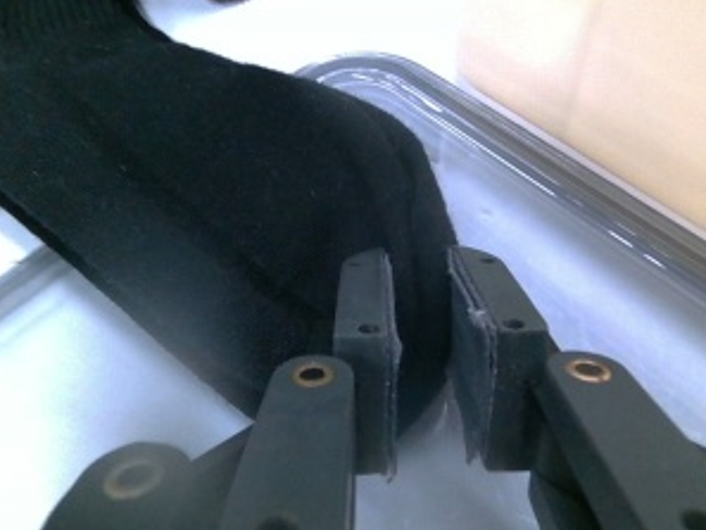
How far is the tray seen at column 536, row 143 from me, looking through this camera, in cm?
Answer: The distance from the camera to the tray seen at column 536, row 143 is 14.1 centimetres.
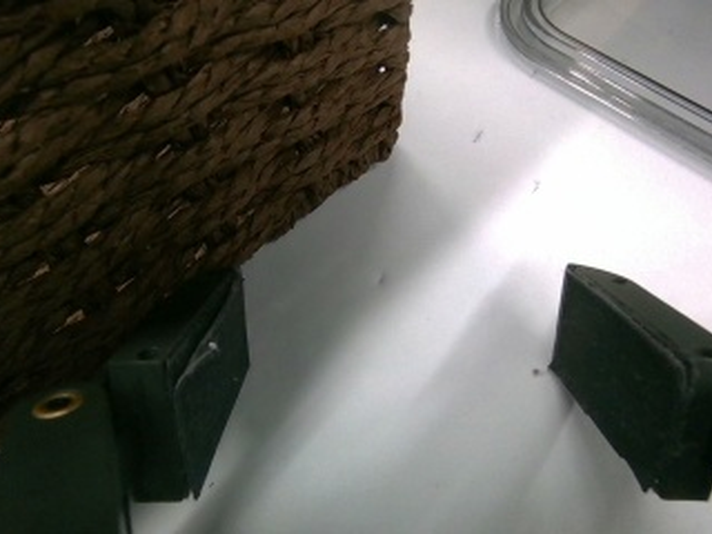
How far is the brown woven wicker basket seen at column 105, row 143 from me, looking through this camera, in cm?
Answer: The distance from the camera to the brown woven wicker basket seen at column 105, row 143 is 7.1 centimetres.
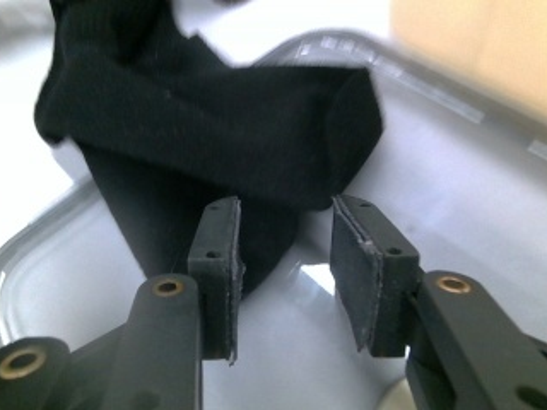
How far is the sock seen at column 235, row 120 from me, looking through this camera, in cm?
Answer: The distance from the camera to the sock seen at column 235, row 120 is 14.9 centimetres.
